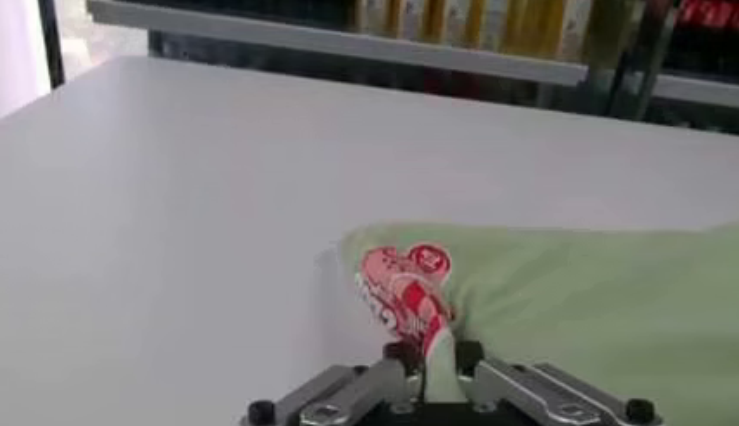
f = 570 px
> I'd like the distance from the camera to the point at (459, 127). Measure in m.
0.472 meters
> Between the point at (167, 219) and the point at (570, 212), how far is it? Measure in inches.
9.7 inches
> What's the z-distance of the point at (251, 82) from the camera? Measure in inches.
19.6 inches
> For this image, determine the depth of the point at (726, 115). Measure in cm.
127.5 centimeters
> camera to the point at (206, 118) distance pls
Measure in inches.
16.7 inches
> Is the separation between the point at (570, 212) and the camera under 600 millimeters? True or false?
true
